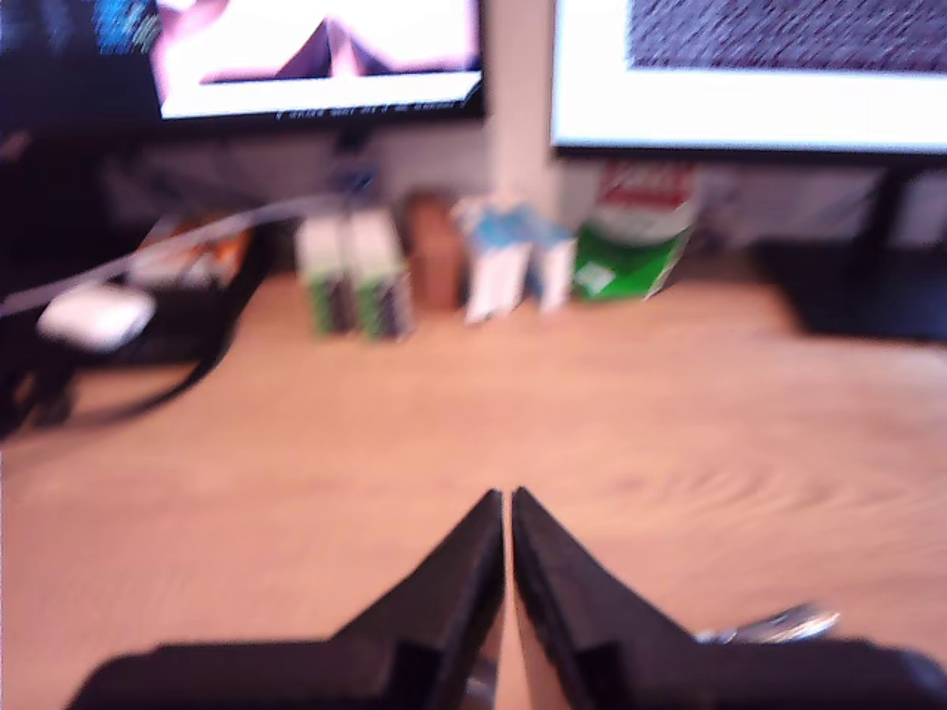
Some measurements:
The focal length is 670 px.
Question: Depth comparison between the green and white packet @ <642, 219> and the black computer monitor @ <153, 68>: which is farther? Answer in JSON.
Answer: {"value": "green and white packet"}

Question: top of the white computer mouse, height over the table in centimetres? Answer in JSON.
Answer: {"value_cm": 3.6}

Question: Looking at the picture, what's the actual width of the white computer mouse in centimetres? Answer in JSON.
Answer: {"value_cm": 6.0}

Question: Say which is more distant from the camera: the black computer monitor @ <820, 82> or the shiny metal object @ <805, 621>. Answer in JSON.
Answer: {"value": "black computer monitor"}

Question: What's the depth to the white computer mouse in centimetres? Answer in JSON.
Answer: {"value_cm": 42.0}

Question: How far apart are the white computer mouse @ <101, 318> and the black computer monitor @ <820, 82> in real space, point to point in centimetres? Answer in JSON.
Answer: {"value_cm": 47.5}

